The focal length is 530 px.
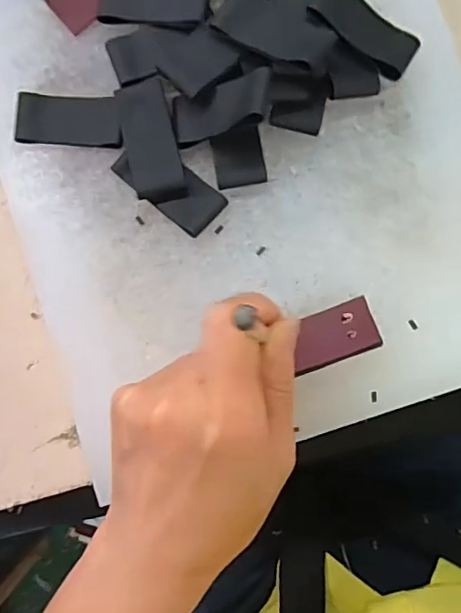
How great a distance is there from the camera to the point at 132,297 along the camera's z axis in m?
0.283

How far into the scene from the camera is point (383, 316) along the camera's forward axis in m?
0.276

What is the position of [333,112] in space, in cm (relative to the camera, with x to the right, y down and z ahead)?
(5.5, -10.4, 29.4)

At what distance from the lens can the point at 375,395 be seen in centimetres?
26.9

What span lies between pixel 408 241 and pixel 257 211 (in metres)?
0.082

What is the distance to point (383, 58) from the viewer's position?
28.2cm

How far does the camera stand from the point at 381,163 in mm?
290

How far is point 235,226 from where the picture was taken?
287 mm

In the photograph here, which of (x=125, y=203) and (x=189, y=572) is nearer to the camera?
(x=189, y=572)

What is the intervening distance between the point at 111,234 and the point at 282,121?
0.356ft

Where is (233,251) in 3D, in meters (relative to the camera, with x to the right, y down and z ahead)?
(0.002, -0.029, 0.286)

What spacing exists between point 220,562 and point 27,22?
1.011 ft

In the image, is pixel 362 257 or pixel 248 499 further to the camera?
pixel 362 257

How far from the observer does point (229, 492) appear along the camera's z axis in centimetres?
19.6

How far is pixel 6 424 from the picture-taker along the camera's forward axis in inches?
11.76

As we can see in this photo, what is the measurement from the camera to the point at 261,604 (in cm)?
37.0

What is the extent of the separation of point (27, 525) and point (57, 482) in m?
0.075

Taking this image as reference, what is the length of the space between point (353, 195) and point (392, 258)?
0.130ft

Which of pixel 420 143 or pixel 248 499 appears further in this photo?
pixel 420 143

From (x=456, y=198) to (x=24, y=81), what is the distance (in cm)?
24.6

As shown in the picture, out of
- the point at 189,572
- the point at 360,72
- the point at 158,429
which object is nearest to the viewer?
the point at 158,429

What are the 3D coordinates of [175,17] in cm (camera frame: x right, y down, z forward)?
(-2.9, -15.1, 28.8)

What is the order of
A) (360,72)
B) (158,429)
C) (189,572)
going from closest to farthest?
(158,429)
(189,572)
(360,72)
